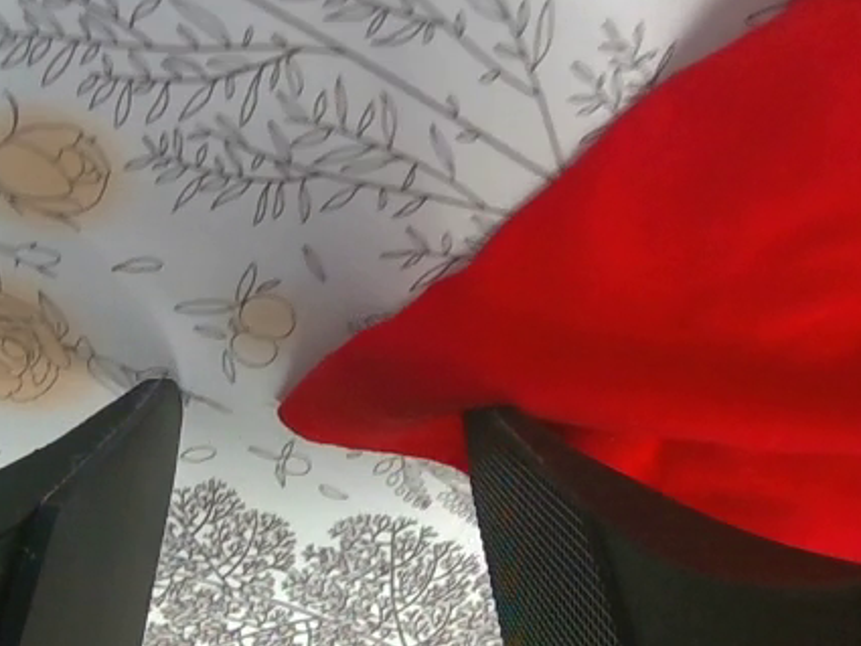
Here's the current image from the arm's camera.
Operator: Please report the left/right offset of the red cloth at (736, 302) from the gripper. [centimeters]
Robot: right by 7.0
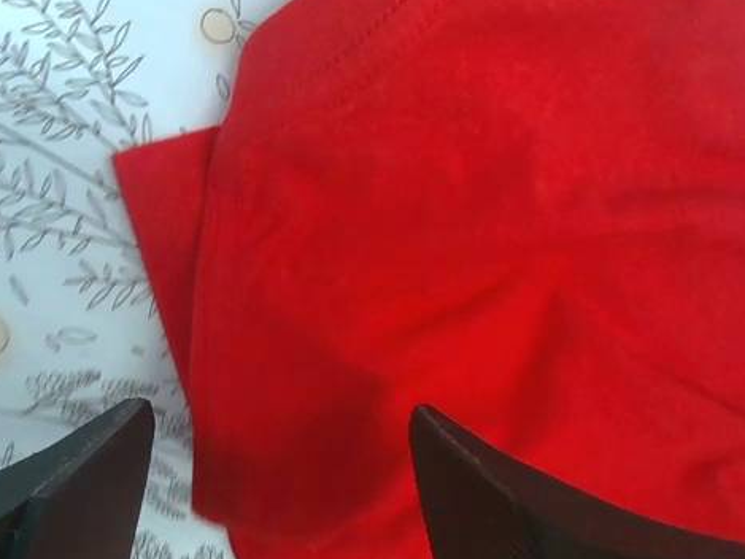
Operator: Please report the left/right offset of the red cloth at (493, 192) from the gripper. [centimeters]
Robot: right by 5.6
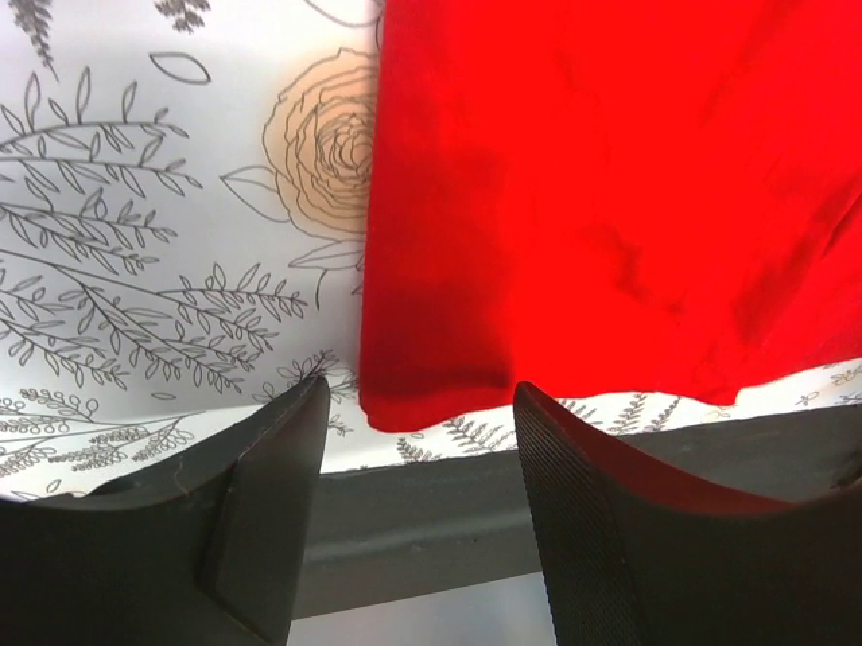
Operator: Please report the left/right offset of the red cloth at (617, 182) from the gripper. [centimeters]
Robot: right by 4.9
